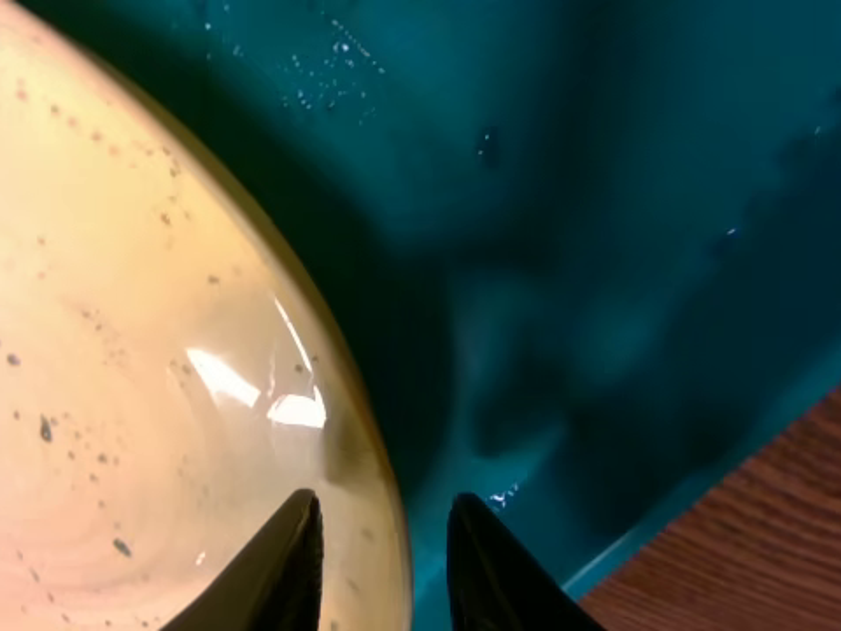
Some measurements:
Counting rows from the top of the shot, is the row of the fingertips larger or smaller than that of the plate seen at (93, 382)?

larger

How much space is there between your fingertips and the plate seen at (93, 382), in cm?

5.6 cm

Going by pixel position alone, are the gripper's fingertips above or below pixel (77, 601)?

above

